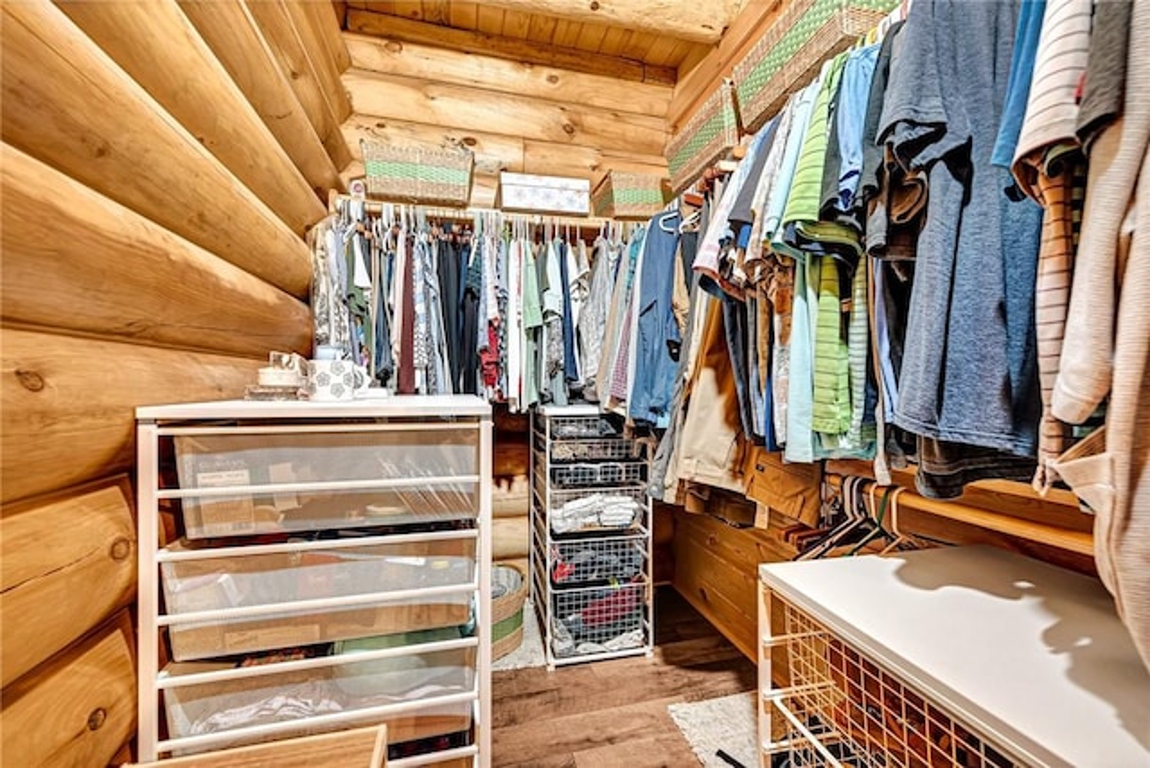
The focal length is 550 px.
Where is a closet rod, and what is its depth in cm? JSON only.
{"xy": [475, 213], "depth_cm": 246.6}
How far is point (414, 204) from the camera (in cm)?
244.7
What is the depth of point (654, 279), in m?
2.04
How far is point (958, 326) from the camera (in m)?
1.05
